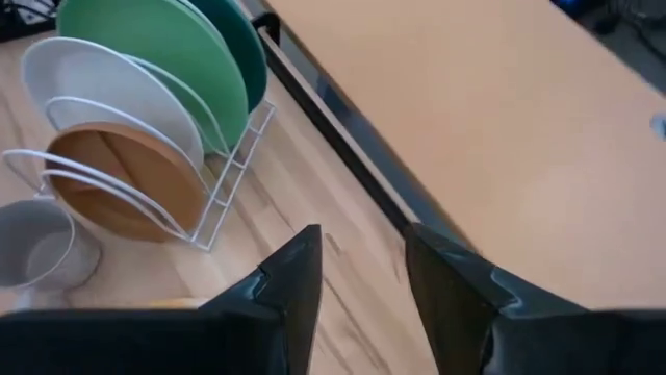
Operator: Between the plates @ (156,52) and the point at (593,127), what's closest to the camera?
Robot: the plates @ (156,52)
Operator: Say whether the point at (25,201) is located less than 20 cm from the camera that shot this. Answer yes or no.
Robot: no
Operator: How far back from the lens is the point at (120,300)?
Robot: 44.5 cm
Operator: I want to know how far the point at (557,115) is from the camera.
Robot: 75.2 cm
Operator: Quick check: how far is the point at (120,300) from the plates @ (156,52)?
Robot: 32.4 cm
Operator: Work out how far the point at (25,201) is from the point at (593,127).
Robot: 102.7 cm
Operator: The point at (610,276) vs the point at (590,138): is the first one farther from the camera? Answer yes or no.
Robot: no
